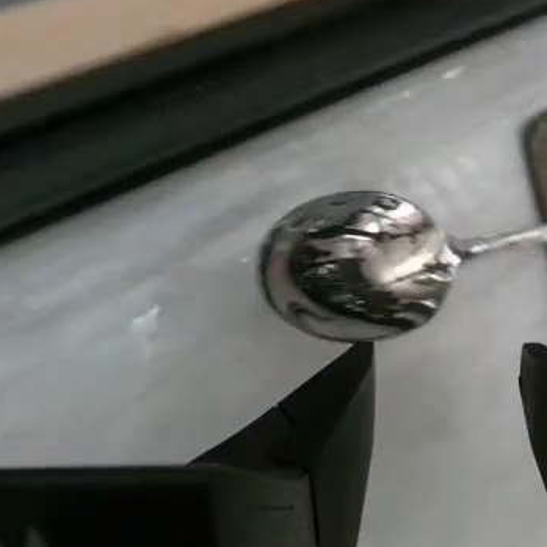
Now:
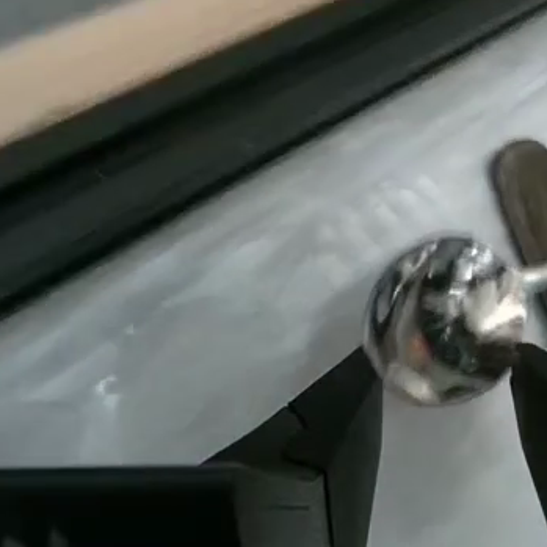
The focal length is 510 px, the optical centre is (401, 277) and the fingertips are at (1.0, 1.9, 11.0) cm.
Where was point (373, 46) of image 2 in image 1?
[434, 8]
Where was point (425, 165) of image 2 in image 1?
[463, 123]
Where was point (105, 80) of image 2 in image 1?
[199, 16]
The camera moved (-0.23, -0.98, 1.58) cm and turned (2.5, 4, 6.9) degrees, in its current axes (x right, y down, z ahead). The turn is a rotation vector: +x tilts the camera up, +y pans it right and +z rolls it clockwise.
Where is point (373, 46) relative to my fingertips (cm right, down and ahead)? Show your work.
Match in image 1: (434, 8)
Lens distortion: small
Corrected for the turn = (434, 8) rotated by (-2.5, -4, -6.9) degrees = (368, 36)
Disparity in y = 36 - 46 = -10 px
Pixels from centre = 36 - 277 = -241 px
Depth = (focal length × move down - pixels from centre × move ahead) / disparity = (510 × (-0.98) - (-241) × 1.58) / (-10) = (-499.8 - (-380.78)) / (-10) = -119.02 / (-10) = 11.9 cm
Right of the camera = (x - centre x) × depth / focal length = (373 - 401) × 11.9 / 510 = -0.7 cm
Down from the camera = (y - centre y) × depth / focal length = (46 - 277) × 11.9 / 510 = -5.4 cm
Offset = (right, down, depth) - fingertips = (-0.7, -5.4, 11.9) - (1.0, 1.9, 11.0) = (-1.7, -7.3, 0.9) cm
Is that point where the fingertips would close? no
